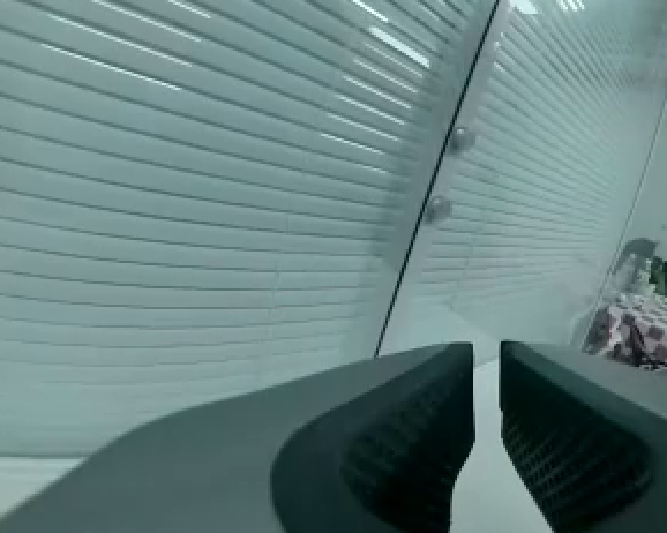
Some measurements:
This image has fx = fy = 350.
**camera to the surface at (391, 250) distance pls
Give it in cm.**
~50.7 cm.

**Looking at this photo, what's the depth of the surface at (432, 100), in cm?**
~41.6 cm.

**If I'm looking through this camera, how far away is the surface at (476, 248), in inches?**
~24.0 in.

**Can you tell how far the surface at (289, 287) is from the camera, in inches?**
~17.9 in.

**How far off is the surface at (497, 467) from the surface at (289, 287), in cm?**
~40.9 cm.

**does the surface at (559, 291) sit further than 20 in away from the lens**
Yes.

